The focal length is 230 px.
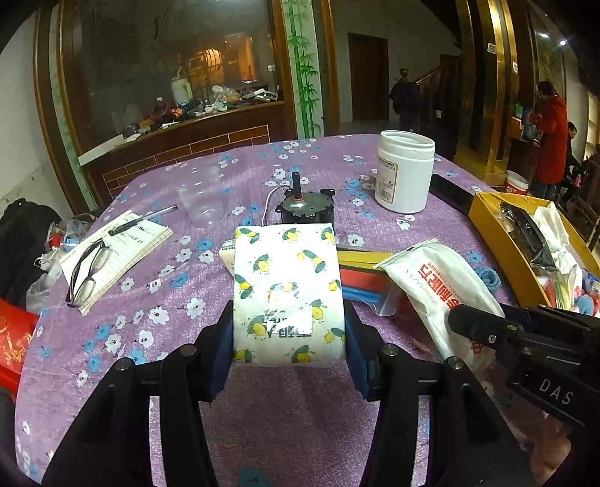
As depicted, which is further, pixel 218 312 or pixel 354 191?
pixel 354 191

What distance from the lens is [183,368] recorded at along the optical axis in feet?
0.208

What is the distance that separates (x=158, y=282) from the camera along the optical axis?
9.29 inches

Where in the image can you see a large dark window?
(180, 67)

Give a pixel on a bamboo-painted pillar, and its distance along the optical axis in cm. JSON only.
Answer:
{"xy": [303, 67], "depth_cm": 100.3}

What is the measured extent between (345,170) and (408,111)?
10.125 ft

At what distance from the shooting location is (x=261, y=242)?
0.381 feet

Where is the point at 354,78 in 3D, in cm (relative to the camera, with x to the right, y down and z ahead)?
(136.2, -341.5, 366.5)

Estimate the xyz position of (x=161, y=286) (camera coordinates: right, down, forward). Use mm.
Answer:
(-142, 45, 230)

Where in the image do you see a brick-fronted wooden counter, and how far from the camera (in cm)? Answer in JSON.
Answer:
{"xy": [195, 144], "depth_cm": 99.6}

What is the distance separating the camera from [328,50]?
866mm

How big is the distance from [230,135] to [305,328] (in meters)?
1.131

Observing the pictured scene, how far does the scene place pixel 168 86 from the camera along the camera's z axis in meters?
0.932

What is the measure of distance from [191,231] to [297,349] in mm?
280

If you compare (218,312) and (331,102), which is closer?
(218,312)

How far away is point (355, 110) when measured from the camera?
13.537 feet

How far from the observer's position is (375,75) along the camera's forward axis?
363.8 cm

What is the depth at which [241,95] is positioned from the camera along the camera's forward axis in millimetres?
992

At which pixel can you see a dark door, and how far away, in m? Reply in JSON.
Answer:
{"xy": [368, 75], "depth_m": 3.638}

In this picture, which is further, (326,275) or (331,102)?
(331,102)

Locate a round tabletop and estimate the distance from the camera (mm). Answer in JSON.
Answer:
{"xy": [112, 318], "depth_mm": 203}

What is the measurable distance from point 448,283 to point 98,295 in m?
0.373
